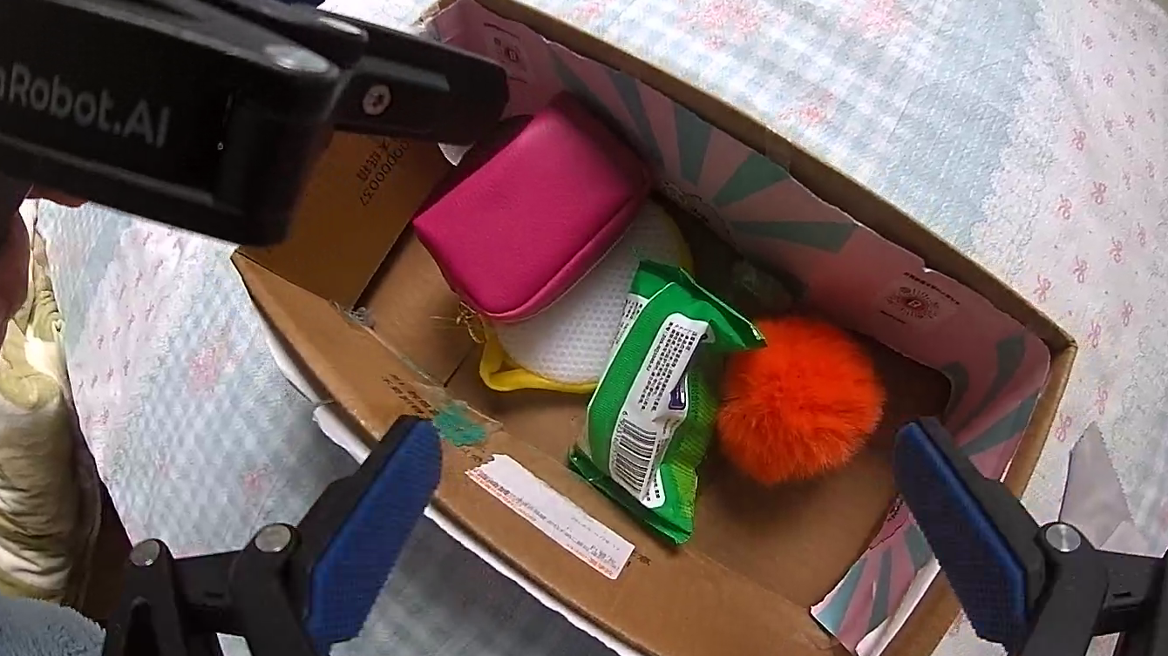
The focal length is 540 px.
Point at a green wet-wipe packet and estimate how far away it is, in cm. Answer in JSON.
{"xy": [651, 411], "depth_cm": 19.5}
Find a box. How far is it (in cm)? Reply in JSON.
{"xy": [801, 604], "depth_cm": 21.2}
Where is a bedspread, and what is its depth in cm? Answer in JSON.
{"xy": [936, 42], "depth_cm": 30.8}
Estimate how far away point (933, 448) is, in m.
0.092
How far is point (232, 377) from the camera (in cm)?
26.6
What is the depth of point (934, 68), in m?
0.300
